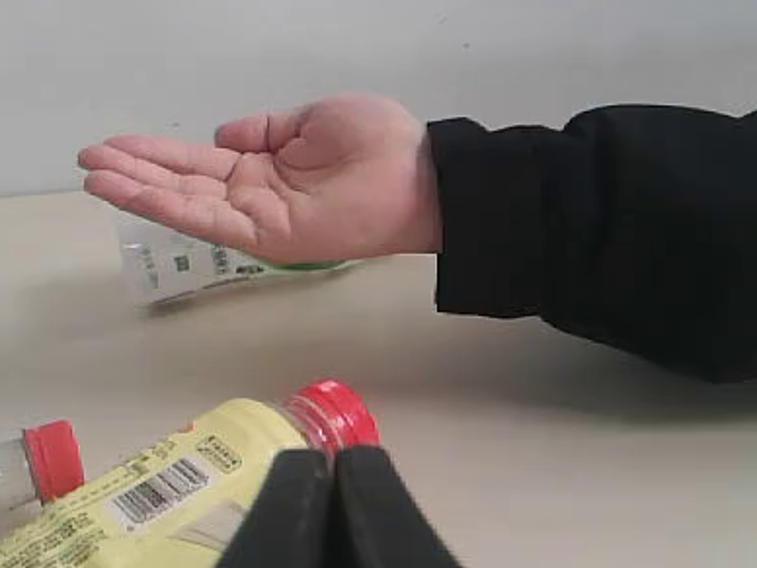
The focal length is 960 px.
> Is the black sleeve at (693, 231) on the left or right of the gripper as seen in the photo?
Relative to the gripper, the black sleeve at (693, 231) is on the right.
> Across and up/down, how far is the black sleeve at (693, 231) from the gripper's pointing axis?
The sideways and vertical offset from the gripper's axis to the black sleeve at (693, 231) is 13.6 centimetres to the right and 4.1 centimetres down.
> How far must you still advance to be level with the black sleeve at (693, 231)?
The gripper's remaining advance to be level with the black sleeve at (693, 231) is 22.6 centimetres.
